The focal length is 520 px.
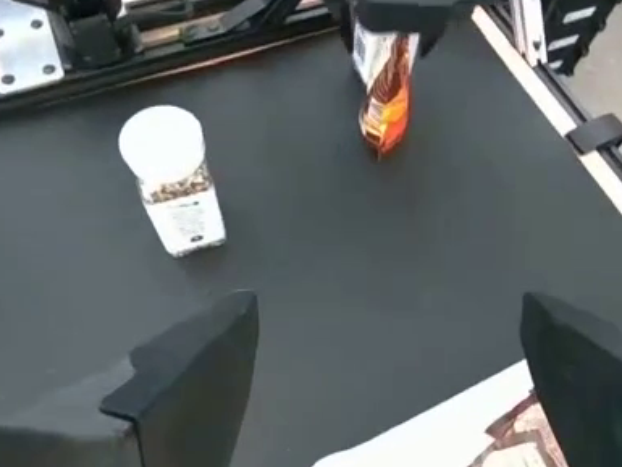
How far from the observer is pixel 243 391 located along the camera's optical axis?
0.095 m

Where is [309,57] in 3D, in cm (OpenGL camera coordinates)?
(-0.1, 15.9, -47.3)

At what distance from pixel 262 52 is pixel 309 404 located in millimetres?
308

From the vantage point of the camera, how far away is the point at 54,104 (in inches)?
17.24

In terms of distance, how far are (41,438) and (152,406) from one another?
0.75 inches

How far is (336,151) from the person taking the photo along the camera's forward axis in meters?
0.426

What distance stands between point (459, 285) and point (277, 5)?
0.907 feet

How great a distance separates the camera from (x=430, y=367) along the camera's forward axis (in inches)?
13.65

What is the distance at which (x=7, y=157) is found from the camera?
0.414 metres

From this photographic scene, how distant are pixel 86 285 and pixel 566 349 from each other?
1.131ft

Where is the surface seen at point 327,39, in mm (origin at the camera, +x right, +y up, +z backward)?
(16, 180, -484)

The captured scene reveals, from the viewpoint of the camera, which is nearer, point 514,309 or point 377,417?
point 377,417

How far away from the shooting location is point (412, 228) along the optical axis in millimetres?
395

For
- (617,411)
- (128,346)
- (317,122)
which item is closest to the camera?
(617,411)

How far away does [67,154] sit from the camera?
0.418 m

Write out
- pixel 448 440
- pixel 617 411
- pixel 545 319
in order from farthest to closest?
1. pixel 448 440
2. pixel 545 319
3. pixel 617 411

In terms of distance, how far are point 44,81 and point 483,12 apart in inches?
15.92

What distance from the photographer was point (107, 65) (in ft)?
1.417

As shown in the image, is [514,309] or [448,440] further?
[514,309]

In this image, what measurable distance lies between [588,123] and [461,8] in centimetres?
26.9

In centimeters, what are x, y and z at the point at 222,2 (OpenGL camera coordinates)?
(-7.9, 20.7, -47.3)

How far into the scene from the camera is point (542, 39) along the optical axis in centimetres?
47.8

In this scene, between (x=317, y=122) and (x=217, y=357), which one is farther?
(x=317, y=122)
